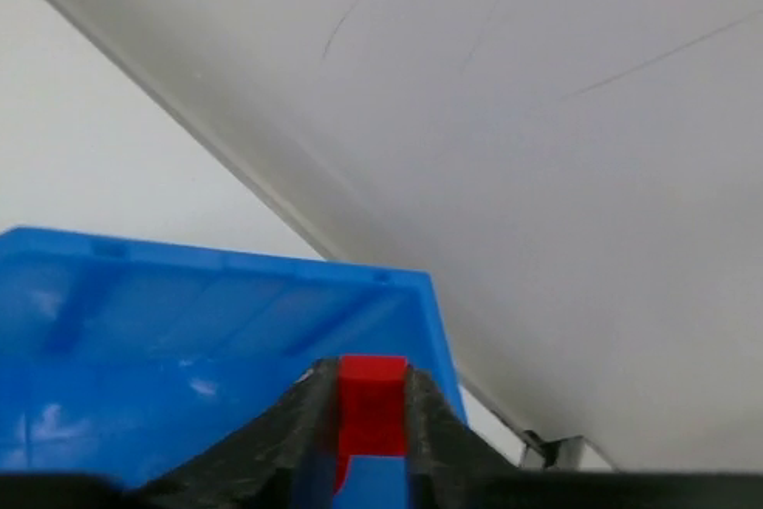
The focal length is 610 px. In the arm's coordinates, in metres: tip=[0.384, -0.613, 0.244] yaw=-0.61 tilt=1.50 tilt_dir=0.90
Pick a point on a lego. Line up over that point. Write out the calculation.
Lego: pixel (373, 406)
Where the gripper would land: (370, 379)
Offset right in the picture: about -0.003 m
Offset up in the picture: about -0.010 m
Picture right, in the arm's axes = (cos(yaw), sin(yaw)) = (cos(-0.61), sin(-0.61)) = (0.820, -0.573)
Picture up, in the arm's axes = (-sin(yaw), cos(yaw)) = (0.573, 0.820)
Move = offset right * picture right + offset up * picture up = -0.003 * (0.820, -0.573) + (-0.010) * (0.573, 0.820) = (-0.008, -0.006) m
Goal = tip + move = (0.384, -0.613) + (-0.008, -0.006) = (0.376, -0.619) m
Length of the move = sqrt((-0.008)^2 + (-0.006)^2) = 0.010 m
Lined up before moving (within 0.02 m)? 0.010 < 0.02, so yes
